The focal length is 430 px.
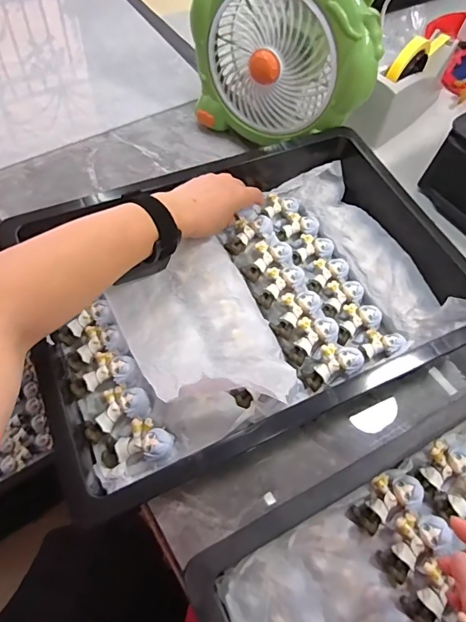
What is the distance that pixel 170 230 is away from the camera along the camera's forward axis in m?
0.384

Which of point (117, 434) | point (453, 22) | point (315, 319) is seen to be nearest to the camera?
point (117, 434)

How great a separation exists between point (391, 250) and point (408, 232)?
39 millimetres

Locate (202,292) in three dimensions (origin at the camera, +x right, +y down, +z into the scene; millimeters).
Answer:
(-33, -21, 456)

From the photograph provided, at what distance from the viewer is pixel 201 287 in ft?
1.510

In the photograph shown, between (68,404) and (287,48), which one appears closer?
(68,404)

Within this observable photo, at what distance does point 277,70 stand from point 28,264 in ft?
1.313

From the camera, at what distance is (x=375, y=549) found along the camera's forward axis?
0.393m

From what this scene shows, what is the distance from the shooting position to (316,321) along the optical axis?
0.460 m

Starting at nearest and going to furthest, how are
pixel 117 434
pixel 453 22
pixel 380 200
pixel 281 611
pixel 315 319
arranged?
pixel 281 611
pixel 117 434
pixel 315 319
pixel 380 200
pixel 453 22

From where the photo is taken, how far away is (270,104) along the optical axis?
1.930ft

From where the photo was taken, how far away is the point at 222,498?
42.2 centimetres

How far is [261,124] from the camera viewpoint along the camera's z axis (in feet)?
1.965

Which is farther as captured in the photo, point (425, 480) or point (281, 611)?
point (425, 480)

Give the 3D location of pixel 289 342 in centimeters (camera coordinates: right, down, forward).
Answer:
(6.0, 3.2, 46.3)

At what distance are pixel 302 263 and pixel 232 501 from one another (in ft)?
0.929

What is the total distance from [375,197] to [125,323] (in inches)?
14.26

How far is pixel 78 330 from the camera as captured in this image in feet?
1.428

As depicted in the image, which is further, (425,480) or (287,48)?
(287,48)

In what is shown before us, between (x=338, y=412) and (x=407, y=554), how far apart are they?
0.136 metres

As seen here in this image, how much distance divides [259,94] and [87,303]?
410mm

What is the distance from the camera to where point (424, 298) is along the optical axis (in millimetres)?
512

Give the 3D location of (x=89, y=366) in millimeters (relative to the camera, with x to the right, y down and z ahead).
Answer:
(-145, 55, 430)
